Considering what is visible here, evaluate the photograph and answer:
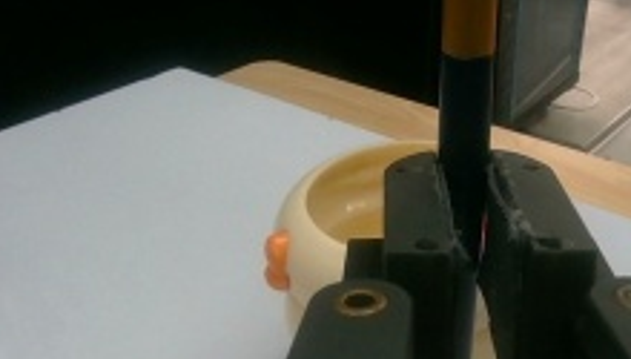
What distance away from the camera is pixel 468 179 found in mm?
104

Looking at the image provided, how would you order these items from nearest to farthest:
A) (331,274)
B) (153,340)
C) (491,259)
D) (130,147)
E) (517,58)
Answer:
1. (491,259)
2. (331,274)
3. (153,340)
4. (130,147)
5. (517,58)

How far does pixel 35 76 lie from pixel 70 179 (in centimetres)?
30.5

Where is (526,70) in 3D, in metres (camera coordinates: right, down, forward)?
(0.635, -0.330, 1.827)

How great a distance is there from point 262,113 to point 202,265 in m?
0.203

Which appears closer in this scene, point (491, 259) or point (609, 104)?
point (491, 259)

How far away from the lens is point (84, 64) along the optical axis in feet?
2.496

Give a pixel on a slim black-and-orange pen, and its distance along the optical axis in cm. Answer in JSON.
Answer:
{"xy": [463, 99], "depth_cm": 9.9}

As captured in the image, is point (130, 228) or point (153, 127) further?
point (153, 127)

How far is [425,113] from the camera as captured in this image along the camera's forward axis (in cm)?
55.4

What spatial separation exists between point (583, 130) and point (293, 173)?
1.736 metres

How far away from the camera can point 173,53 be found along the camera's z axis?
0.848 meters

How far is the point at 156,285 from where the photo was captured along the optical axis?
354 mm

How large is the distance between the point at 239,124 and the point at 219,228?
0.481ft

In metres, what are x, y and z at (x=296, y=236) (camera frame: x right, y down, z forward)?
(-0.006, 0.020, 0.218)

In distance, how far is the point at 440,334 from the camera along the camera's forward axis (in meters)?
0.082

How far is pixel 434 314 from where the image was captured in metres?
0.081

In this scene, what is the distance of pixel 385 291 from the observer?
78 millimetres
